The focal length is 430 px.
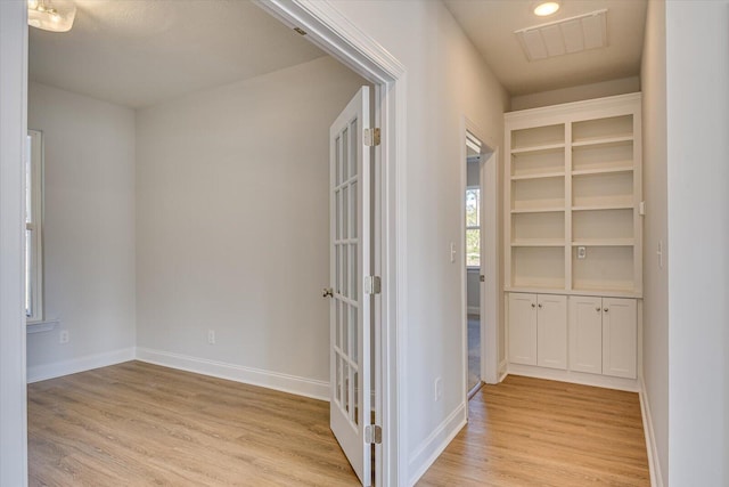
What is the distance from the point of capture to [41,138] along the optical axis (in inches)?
156

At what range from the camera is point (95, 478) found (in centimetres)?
230

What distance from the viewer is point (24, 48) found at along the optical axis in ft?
2.66

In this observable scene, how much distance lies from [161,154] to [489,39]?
3.32 m

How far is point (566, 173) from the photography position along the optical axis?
12.9ft

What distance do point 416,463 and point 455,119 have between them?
6.93 feet

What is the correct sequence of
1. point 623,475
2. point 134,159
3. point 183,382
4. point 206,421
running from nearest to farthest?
point 623,475
point 206,421
point 183,382
point 134,159

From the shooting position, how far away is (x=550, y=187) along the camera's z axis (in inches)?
166

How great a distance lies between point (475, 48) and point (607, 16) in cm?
88

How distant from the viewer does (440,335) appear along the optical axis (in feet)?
8.79

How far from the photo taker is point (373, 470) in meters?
2.33

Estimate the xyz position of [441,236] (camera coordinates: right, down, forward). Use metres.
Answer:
(0.48, -0.04, 2.70)

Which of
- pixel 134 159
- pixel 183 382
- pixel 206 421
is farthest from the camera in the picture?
pixel 134 159

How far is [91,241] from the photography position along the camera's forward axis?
14.2ft

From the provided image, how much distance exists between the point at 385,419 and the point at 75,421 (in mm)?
2323

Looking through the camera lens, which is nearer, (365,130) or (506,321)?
(365,130)

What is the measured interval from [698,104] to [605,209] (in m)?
2.32

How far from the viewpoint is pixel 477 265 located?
784 cm

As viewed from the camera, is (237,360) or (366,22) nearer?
(366,22)

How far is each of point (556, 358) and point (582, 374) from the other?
0.24m

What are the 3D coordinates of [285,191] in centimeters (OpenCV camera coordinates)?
(-66, -44, 362)

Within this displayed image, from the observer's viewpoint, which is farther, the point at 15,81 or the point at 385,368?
the point at 385,368

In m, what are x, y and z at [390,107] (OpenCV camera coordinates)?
(0.13, -0.67, 2.13)
